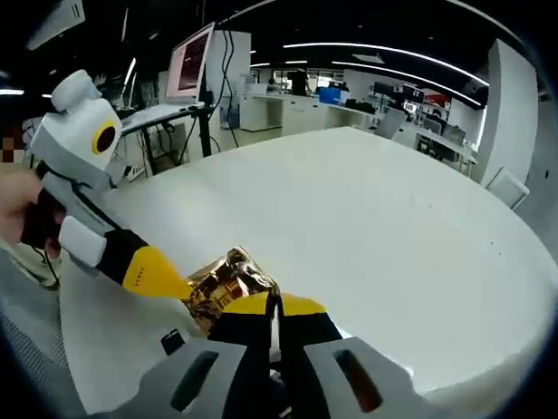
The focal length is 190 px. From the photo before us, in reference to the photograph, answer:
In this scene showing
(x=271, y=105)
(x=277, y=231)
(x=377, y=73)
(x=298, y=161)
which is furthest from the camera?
(x=377, y=73)

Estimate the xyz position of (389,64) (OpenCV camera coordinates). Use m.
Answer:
(3.083, -3.973, 3.473)

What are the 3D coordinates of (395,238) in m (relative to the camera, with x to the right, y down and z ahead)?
(0.167, 0.041, 0.237)

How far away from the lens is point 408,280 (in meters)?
0.18

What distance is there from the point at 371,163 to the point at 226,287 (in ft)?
1.59

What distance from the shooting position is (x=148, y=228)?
9.11 inches

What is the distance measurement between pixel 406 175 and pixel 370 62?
5745mm

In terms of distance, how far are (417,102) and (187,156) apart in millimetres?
4925

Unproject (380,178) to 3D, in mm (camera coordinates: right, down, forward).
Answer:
(235, -73, 399)

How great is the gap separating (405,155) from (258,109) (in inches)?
129.11

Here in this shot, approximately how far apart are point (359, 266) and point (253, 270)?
13.0 centimetres

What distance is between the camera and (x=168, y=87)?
1.725 feet

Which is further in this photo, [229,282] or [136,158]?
[136,158]

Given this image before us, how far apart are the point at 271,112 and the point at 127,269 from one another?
3.85 m

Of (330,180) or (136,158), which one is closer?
(330,180)

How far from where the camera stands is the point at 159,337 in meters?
0.12

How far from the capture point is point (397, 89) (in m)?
3.51

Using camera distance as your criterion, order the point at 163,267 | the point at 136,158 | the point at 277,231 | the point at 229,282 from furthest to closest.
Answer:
the point at 136,158 → the point at 277,231 → the point at 229,282 → the point at 163,267

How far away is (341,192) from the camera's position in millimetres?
332

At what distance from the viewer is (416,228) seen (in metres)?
0.25

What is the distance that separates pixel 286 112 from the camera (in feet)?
8.56

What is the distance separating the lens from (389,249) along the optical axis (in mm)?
219
